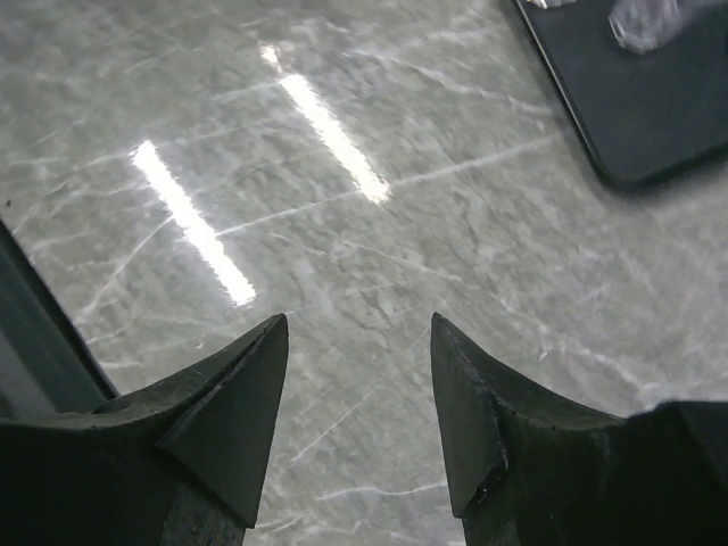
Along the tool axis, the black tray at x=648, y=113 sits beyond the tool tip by 23.0 cm.
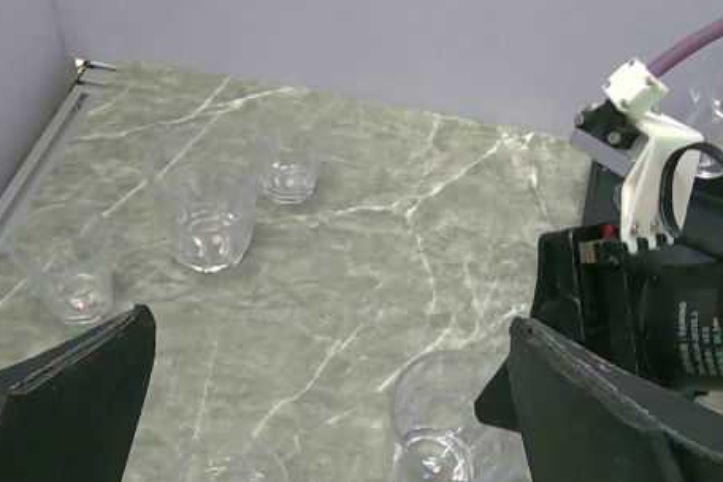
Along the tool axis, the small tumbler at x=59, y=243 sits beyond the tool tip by 23.3 cm.
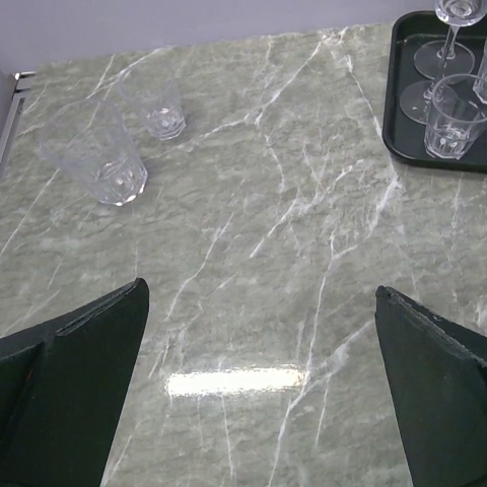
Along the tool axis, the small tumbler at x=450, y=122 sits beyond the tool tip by 25.7 cm.
